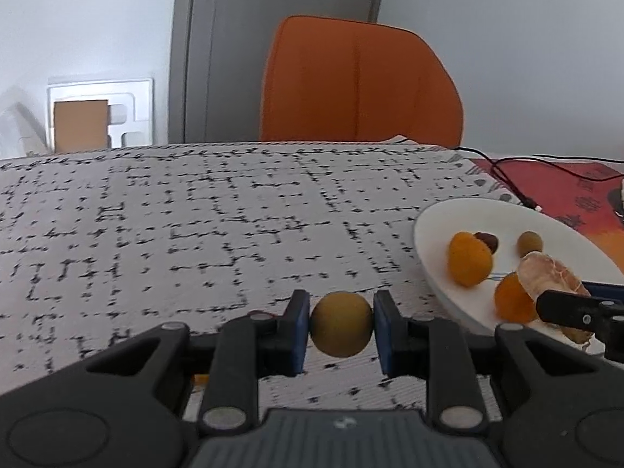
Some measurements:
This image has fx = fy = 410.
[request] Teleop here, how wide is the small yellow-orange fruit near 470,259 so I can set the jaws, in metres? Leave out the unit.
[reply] 0.039
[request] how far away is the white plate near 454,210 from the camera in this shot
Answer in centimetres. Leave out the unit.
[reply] 37.0
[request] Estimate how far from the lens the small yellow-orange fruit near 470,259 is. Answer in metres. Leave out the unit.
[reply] 0.304
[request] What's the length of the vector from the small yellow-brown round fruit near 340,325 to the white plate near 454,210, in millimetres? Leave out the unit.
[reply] 266
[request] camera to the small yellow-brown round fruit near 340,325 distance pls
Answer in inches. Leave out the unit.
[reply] 5.0
